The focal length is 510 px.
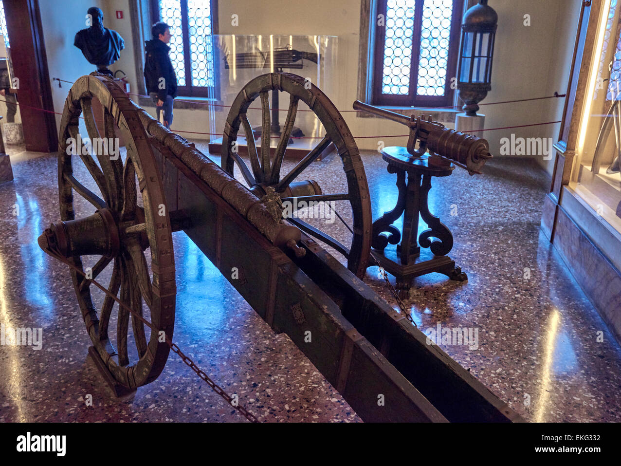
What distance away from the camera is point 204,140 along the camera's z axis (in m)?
9.12

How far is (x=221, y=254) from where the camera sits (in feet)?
7.38

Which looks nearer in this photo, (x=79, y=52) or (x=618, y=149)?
(x=618, y=149)

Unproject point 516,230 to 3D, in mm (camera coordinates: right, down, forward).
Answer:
(1898, -22, 4706)

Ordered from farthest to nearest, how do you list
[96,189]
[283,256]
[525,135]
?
[525,135] → [96,189] → [283,256]

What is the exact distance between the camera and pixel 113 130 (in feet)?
6.90

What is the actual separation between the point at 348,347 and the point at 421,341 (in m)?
0.27

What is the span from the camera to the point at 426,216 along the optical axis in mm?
3693

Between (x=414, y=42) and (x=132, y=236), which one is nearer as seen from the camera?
(x=132, y=236)

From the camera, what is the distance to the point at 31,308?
10.6ft

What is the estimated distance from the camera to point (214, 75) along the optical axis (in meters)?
8.19

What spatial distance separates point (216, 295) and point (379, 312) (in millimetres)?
1805

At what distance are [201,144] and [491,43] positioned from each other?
4.80 metres

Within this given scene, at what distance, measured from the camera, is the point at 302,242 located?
2.28 m

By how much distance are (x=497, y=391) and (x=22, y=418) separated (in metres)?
2.24

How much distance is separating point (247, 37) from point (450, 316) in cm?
608

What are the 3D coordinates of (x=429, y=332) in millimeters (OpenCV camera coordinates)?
(710, 595, 3048)

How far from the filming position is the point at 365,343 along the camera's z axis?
5.30 ft

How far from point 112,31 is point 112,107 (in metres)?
6.63

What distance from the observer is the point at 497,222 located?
4913 millimetres

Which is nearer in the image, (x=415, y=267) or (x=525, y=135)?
(x=415, y=267)

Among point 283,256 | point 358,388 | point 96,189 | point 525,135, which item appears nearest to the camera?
point 358,388

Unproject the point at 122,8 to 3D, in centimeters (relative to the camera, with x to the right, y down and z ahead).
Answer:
(-329, -392, 890)
